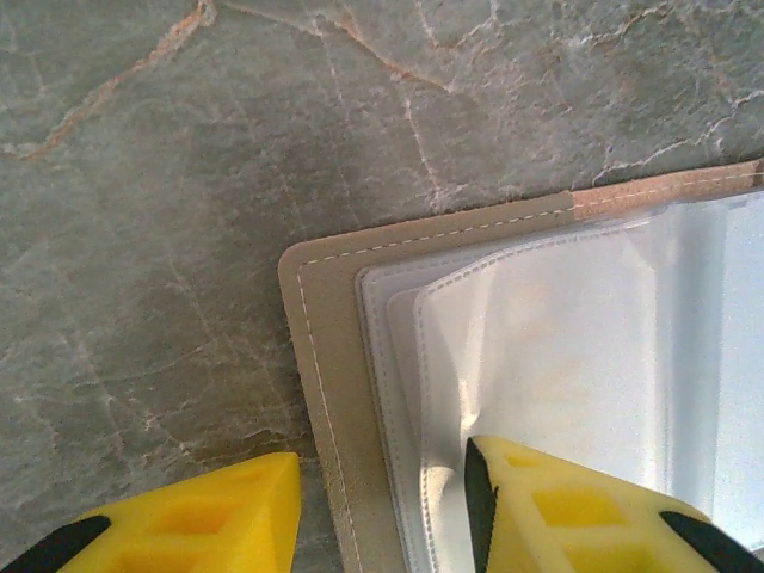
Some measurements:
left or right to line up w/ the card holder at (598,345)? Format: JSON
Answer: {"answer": "right"}
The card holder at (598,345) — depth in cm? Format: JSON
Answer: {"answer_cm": 10.2}
